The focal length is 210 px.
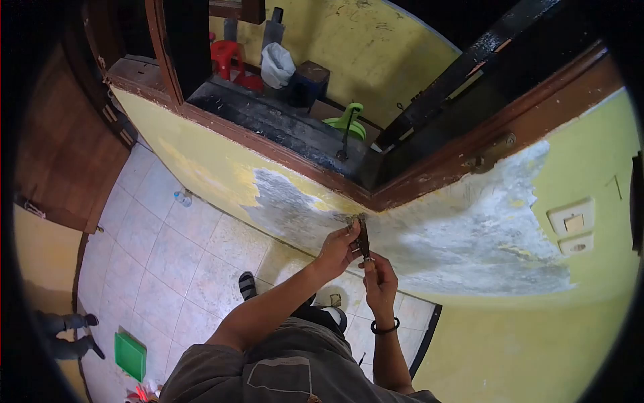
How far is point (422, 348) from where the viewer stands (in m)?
1.353

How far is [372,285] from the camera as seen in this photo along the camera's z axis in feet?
1.264

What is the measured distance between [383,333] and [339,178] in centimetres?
33.5

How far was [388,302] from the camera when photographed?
364 millimetres

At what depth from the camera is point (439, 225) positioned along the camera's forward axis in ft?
1.058

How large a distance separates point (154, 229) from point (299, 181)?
1.383m

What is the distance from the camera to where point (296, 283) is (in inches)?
14.77

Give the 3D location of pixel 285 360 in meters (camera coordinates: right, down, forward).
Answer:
(-0.074, 0.260, 0.262)

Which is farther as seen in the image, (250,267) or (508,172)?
(250,267)

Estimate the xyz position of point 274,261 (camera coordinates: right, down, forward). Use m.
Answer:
(-0.375, 0.398, 1.319)

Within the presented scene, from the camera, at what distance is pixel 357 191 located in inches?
13.85

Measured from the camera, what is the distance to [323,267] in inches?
15.60

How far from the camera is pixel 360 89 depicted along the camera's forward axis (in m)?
1.544

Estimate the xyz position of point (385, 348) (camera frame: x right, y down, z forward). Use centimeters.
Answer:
(12.0, 31.9, 36.0)

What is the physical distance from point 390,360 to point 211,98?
645mm

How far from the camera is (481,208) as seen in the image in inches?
8.95

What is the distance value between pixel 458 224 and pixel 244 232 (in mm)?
1292

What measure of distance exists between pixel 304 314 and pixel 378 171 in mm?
1336

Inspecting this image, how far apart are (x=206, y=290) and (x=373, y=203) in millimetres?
1309
